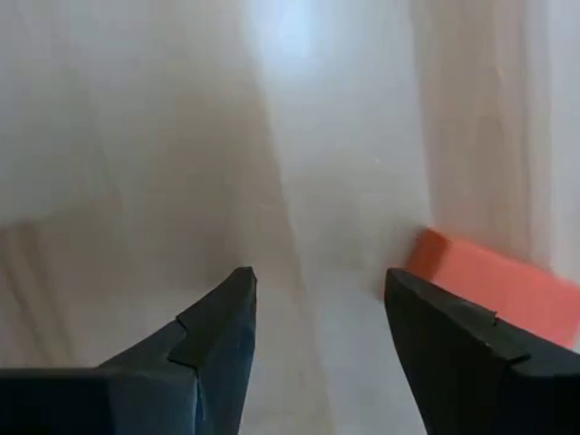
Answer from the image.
Depth estimate for the red-orange block at (497, 286), please.
[A] 18.4 centimetres
[B] 27.6 centimetres
[C] 12.2 centimetres
-> [C] 12.2 centimetres
From where this photo was taken, how far away is point (85, 303)?
[A] 20.8 centimetres
[B] 10.6 centimetres
-> [B] 10.6 centimetres
Straight-line distance, point (87, 106) to point (123, 313)?
[A] 5.5 centimetres
[B] 3.2 centimetres
-> [A] 5.5 centimetres
